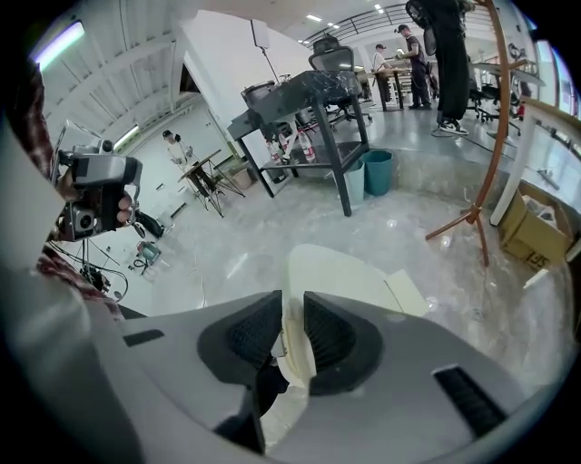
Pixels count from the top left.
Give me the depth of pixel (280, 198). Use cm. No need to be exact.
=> I'd say 150 cm.
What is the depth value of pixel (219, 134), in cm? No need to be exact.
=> I'd estimate 430 cm.
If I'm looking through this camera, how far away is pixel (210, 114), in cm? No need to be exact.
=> Approximately 379 cm.
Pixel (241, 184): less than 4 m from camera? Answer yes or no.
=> Yes
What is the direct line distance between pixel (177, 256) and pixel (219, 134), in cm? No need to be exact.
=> Estimated: 495 cm.
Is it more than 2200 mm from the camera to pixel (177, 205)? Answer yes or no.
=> Yes
